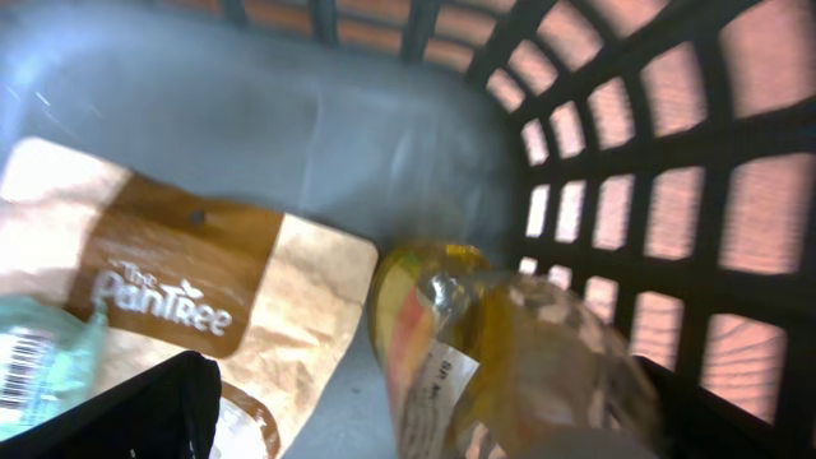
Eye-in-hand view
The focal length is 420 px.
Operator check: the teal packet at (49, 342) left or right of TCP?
Left, no doubt.
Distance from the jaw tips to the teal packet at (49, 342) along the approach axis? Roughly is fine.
About 4 cm.
